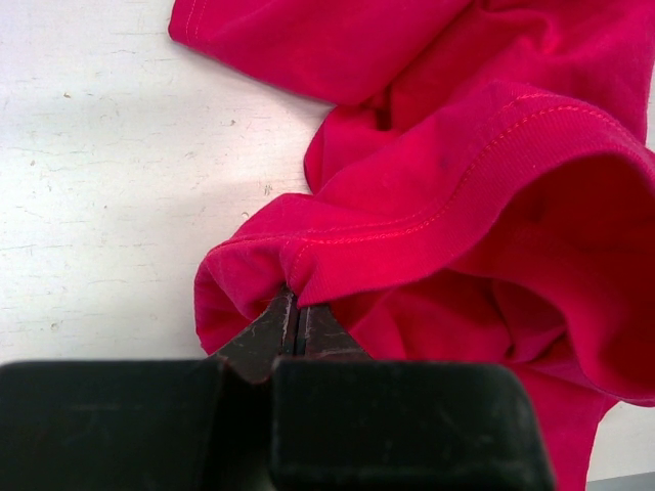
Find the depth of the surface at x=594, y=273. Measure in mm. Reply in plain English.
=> Approximately 145 mm.
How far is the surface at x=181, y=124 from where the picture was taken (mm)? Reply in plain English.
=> The surface at x=181, y=124 sits about 237 mm away.
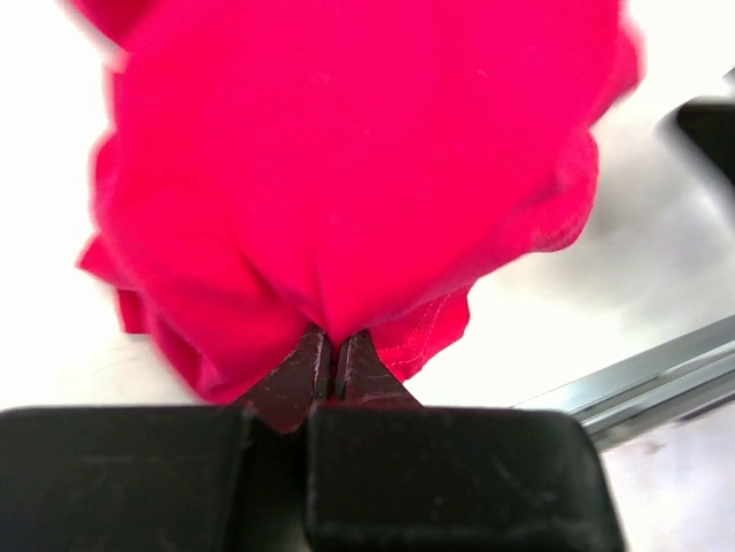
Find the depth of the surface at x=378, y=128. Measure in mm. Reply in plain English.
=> Approximately 150 mm.
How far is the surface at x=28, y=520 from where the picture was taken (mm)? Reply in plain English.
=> The surface at x=28, y=520 sits about 30 mm away.
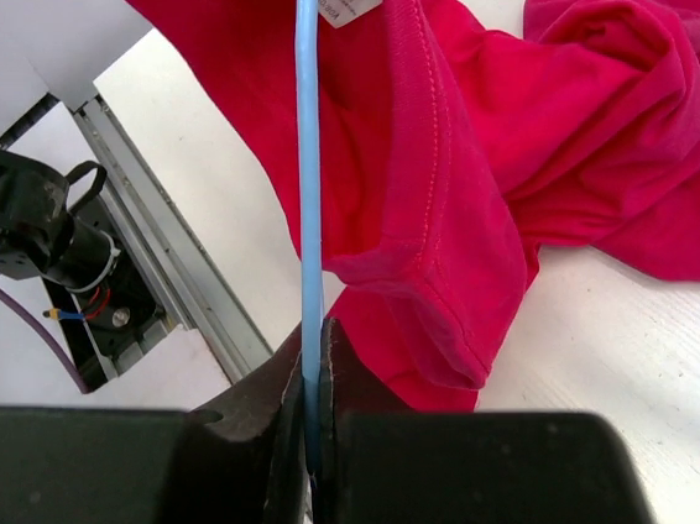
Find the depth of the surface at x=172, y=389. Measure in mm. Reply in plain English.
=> Approximately 398 mm.
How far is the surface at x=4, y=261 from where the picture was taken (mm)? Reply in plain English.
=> The surface at x=4, y=261 sits about 384 mm away.
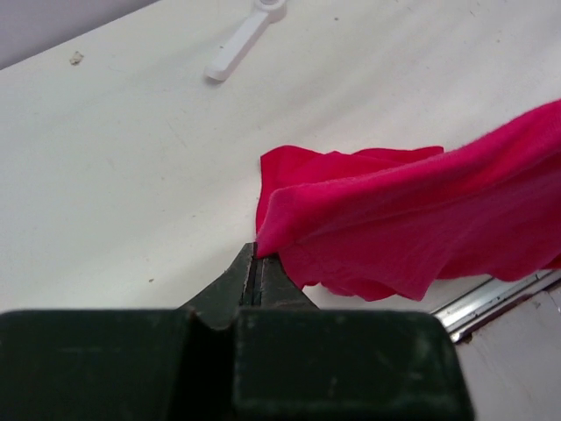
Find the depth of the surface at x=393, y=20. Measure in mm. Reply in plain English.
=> Approximately 589 mm.
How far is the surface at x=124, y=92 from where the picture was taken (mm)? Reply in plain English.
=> The surface at x=124, y=92 sits about 583 mm away.
